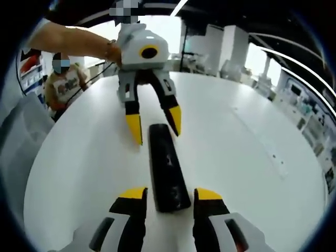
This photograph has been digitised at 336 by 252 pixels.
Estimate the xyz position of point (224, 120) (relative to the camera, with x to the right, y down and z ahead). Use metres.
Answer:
(0.142, -0.033, 0.259)

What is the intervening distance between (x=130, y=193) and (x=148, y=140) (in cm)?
11.6

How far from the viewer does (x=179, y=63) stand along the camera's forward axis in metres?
1.687

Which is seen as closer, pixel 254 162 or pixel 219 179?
pixel 219 179

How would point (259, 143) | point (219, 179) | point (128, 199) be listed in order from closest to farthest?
point (128, 199)
point (219, 179)
point (259, 143)

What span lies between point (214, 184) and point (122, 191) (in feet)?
0.420

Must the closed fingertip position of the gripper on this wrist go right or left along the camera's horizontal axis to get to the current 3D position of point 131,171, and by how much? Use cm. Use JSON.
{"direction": "left", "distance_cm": 6.6}

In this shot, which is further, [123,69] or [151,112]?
[151,112]

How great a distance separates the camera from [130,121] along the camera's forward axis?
0.521 ft

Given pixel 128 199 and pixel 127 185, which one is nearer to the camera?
pixel 128 199

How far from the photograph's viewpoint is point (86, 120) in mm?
225

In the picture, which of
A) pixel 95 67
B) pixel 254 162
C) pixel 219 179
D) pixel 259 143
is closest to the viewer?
pixel 219 179

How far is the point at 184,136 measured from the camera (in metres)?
0.207

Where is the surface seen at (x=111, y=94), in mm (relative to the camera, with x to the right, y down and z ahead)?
(-210, -143, 342)

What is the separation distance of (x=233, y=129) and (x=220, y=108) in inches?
3.87

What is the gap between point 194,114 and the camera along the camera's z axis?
268 millimetres

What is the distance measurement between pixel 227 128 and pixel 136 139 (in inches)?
8.12

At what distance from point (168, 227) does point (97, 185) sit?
0.110m

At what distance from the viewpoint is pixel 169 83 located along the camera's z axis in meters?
0.179

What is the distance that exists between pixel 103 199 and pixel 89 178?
43mm

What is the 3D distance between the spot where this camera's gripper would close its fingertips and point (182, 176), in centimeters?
1.3

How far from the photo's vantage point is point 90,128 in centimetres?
20.6

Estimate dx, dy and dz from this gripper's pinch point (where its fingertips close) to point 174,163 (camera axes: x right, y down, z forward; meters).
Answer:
(-0.004, -0.014, 0.021)

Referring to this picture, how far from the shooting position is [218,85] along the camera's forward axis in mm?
515

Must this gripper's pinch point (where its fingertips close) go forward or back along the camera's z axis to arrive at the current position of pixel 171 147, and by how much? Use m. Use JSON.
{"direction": "forward", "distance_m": 0.044}

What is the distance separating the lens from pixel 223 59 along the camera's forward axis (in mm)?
2335

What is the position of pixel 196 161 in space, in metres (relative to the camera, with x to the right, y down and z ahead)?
(0.044, 0.044, 0.168)
